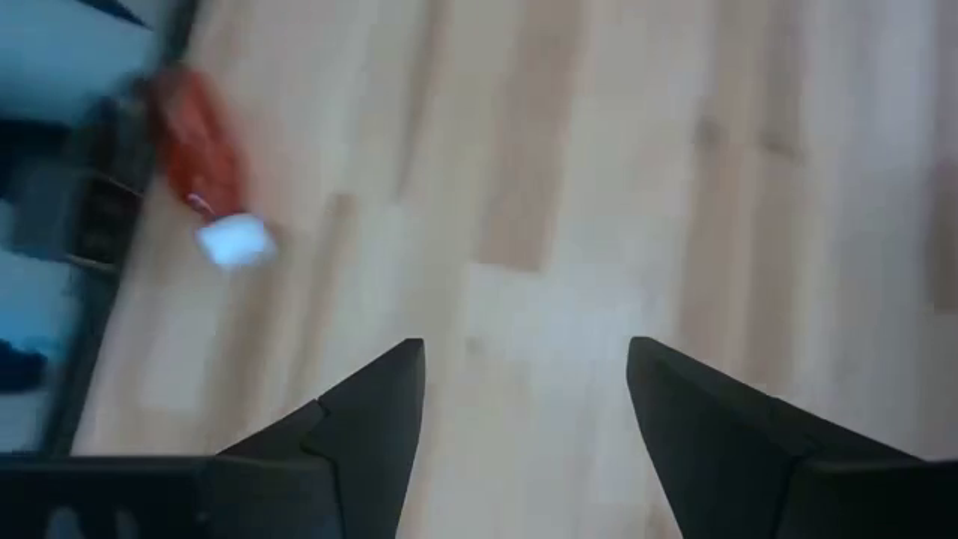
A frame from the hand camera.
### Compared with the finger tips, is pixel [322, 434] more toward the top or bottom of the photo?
bottom

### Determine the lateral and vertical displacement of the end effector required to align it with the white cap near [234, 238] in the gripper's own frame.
15.2 cm left; 2.5 cm down

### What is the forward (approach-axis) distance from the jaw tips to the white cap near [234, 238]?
about 17.1 cm

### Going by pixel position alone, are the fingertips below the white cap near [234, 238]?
yes

